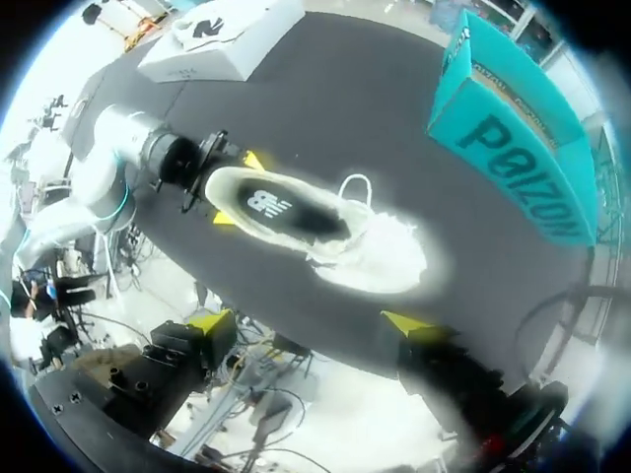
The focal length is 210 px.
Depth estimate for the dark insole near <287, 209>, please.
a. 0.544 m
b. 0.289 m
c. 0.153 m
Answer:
b
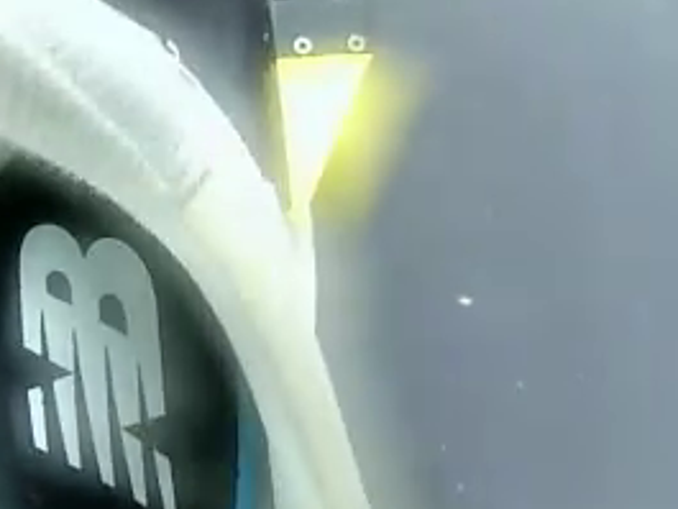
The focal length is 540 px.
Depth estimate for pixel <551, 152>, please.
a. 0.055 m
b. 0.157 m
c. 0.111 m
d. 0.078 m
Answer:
b
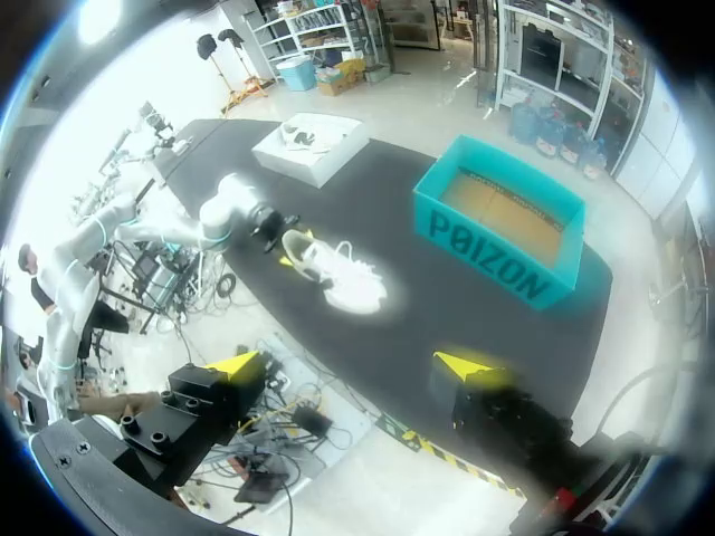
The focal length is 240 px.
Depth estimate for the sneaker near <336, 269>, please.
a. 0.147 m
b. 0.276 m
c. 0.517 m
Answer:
c
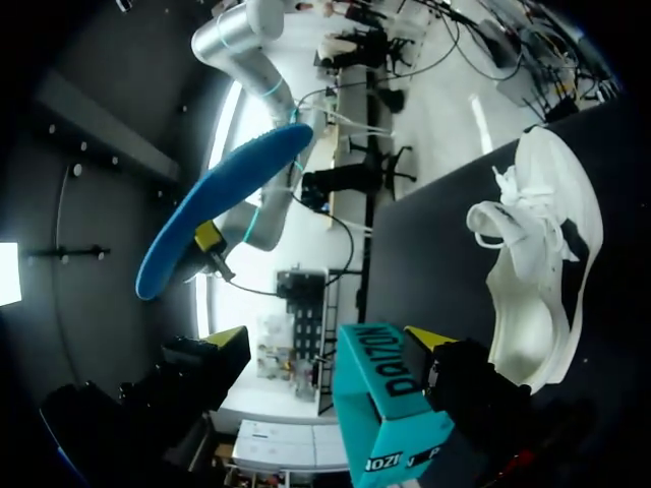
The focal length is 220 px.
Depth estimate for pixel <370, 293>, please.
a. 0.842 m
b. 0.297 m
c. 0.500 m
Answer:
a
